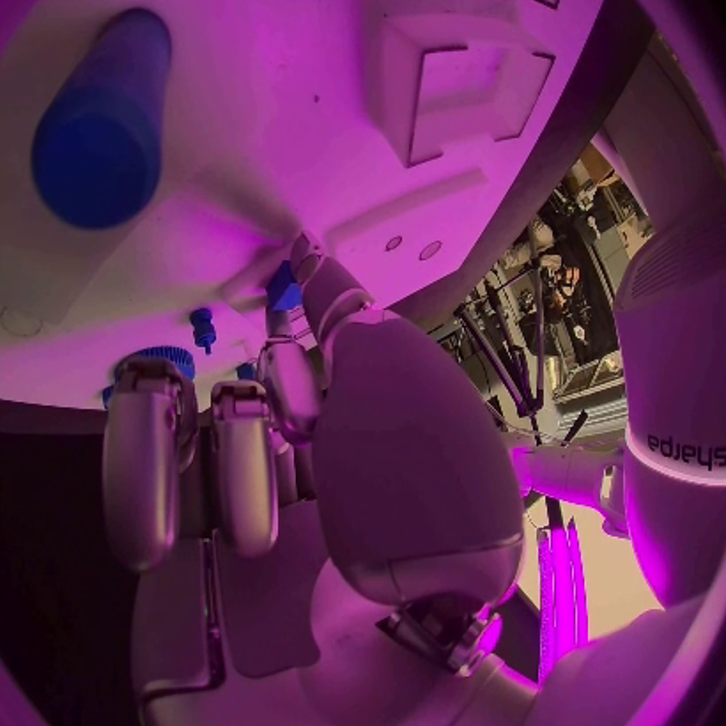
Operator: How distant is the spot at pixel 409,285 from the spot at pixel 454,170?
a: 5.4 centimetres
b: 8.5 centimetres
c: 13.2 centimetres
d: 3.5 centimetres
Robot: c
Operator: Distance of the spot at pixel 293,103 from camera < 10 centimetres?
a: Yes
b: No
Robot: a
Operator: How much further from the camera does the spot at pixel 409,285 appear to be than the spot at pixel 200,340?
a: 13.7 centimetres
b: 7.2 centimetres
Robot: a
Operator: Is the spot at pixel 493,199 more than 7 centimetres from where the picture was taken?
a: Yes
b: No
Robot: a
Operator: Which is farther away in this picture, the spot at pixel 454,170 or the spot at pixel 461,247?
a: the spot at pixel 461,247
b: the spot at pixel 454,170
Robot: a
